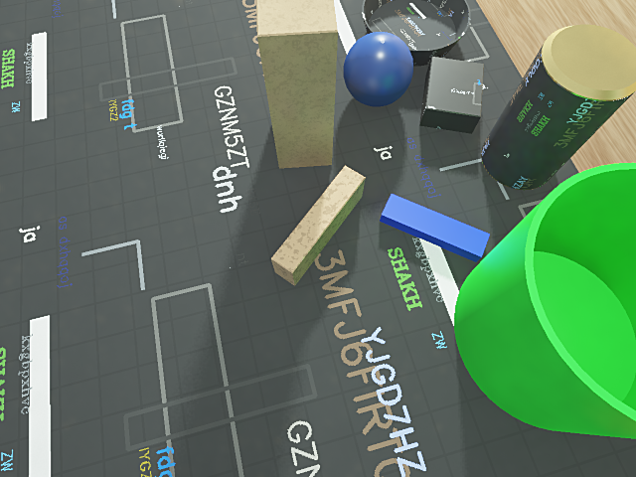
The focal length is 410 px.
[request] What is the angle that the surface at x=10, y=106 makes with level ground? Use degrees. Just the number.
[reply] 0
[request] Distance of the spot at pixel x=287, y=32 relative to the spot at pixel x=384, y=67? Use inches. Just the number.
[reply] 5.2
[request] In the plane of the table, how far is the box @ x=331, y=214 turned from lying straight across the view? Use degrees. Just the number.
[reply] 55
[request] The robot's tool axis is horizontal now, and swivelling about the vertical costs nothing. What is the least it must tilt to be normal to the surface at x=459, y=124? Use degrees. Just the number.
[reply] 0
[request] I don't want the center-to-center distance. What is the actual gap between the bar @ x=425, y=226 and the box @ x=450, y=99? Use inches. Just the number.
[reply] 3.5
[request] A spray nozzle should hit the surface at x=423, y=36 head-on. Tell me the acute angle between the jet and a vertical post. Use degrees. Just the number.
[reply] 0
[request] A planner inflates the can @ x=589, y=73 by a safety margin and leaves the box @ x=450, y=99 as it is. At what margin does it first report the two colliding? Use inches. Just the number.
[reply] 0.6
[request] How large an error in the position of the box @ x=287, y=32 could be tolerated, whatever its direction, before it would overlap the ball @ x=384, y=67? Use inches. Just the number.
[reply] 0.7
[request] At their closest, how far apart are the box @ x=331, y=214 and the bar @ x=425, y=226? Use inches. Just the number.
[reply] 0.9
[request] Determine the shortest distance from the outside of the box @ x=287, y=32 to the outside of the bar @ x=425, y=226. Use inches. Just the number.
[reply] 2.5
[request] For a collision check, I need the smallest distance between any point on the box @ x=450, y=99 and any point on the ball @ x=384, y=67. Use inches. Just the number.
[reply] 0.7
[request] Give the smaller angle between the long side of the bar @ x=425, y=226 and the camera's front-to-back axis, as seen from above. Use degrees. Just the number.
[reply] 63
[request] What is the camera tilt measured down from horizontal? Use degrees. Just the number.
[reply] 67
